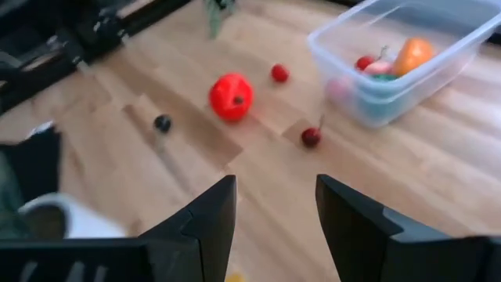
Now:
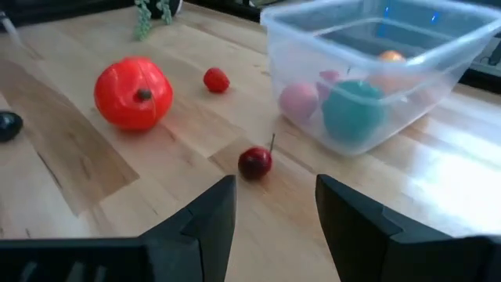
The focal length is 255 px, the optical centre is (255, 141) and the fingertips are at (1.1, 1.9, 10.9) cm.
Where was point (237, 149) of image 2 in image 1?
[299, 127]
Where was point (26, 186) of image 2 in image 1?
[187, 157]
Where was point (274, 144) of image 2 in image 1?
[323, 121]
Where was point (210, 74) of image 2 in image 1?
[275, 70]
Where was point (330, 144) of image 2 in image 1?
[361, 120]
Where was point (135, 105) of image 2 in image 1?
[234, 106]
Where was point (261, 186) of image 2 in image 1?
[315, 151]
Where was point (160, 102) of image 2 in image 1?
[247, 101]
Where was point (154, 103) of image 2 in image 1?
[244, 103]
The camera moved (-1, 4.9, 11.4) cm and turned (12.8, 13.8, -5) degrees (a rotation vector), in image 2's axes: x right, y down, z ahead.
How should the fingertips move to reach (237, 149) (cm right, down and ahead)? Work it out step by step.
In image 1: (299, 127)
Lens distortion: small
Without the rotation = (299, 127) rotated by (-12.8, -13.8, 5) degrees = (236, 186)
Parallax in y = 186 - 149 = 37 px
Pixels from centre = 186 - 141 = 45 px
Depth = (focal length * move down - pixels from centre * move ahead) / parallax = (255 * 4.9 - 45 * 11.4) / 37 = (1249.5 - 513) / 37 = 736.5 / 37 = 19.9 cm
Right of the camera = (x - centre x) * depth / focal length = (237 - 255) * 19.9 / 255 = -1.4 cm
Down from the camera = (y - centre y) * depth / focal length = (149 - 141) * 19.9 / 255 = 0.6 cm
From the fingertips = (right, down, depth) - fingertips = (-1.4, 0.6, 19.9) - (1.1, 1.9, 10.9) = (-2.5, -1.3, 9.0) cm
Between the fingers? no
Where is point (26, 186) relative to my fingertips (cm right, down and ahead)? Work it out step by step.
In image 1: (187, 157)
Lens distortion: small
Without the rotation = (187, 157) rotated by (-12.8, -13.8, 5) degrees = (107, 211)
Parallax in x = 107 - 26 = 81 px
Pixels from centre = 107 - 255 = -148 px
Depth = (focal length * move right - pixels from centre * move ahead) / parallax = (255 * (-1) - (-148) * 11.4) / 81 = (-255 - (-1687.2)) / 81 = 1432.2 / 81 = 17.7 cm
Right of the camera ~ -16.2 cm
Down from the camera ~ 3.2 cm
From the fingertips = (right, down, depth) - fingertips = (-16.2, 3.2, 17.7) - (1.1, 1.9, 10.9) = (-17.3, 1.3, 6.8) cm
Between the fingers? no
